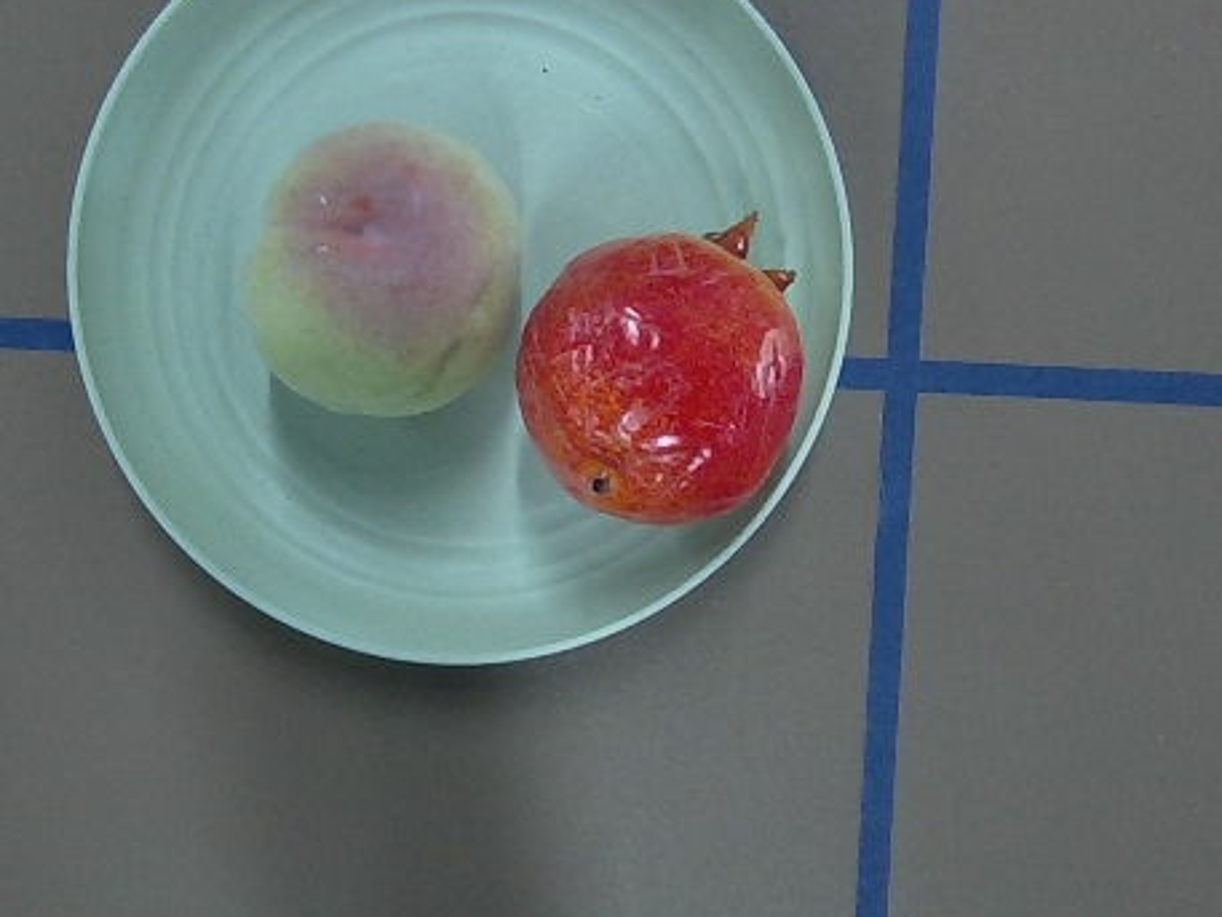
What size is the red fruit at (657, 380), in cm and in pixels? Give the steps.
Physical size ≈ 7.5 cm
Edge pixels: (521, 411), (803, 349)
Apparent size = √((803 − 521)² + (411 − 349)²) = 289 px
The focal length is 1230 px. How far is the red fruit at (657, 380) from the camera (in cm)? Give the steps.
Depth = focal length × physical size / apparent size = 1230 × 7.5 / 289 = 31.9 cm
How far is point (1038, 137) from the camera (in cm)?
38.4
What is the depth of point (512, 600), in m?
0.378
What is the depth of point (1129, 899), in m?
0.390
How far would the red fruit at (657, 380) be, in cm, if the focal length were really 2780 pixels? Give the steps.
Depth = focal length × physical size / apparent size = 2780 × 7.5 / 289 = 72.1 cm
